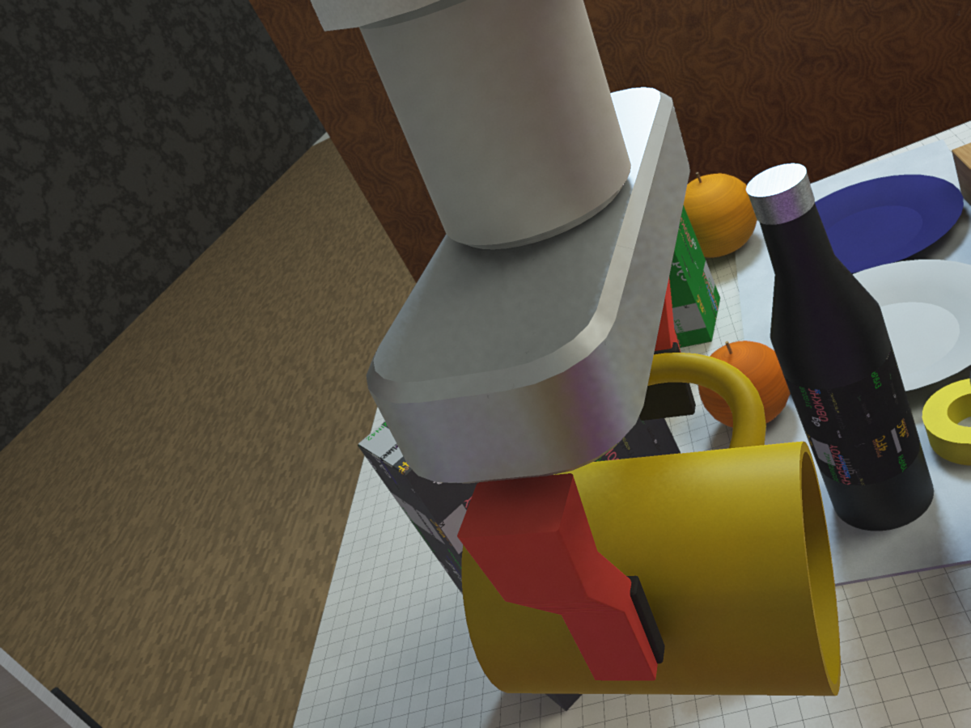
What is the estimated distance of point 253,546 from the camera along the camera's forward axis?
219.8 cm

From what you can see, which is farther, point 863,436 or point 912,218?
point 912,218

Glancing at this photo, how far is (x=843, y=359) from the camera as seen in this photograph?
489 mm

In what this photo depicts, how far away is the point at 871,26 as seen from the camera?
1.04 meters

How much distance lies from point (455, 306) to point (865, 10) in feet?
3.33

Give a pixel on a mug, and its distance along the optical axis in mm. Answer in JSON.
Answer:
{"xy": [692, 565], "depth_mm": 242}

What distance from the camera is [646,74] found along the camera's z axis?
3.569 feet

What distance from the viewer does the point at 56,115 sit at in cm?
399.3

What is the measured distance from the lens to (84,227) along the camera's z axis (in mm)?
4031

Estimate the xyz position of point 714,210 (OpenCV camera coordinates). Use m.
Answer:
(0.211, -0.141, 0.846)

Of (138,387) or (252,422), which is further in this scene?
(138,387)

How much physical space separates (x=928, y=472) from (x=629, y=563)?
380mm

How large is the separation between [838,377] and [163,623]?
1.96 m

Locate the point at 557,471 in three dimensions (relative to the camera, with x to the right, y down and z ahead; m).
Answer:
(0.014, 0.021, 0.181)

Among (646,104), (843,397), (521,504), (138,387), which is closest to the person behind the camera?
(521,504)

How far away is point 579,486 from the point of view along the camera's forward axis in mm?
271

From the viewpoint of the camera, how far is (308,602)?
6.322 feet

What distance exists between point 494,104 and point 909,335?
0.57 meters
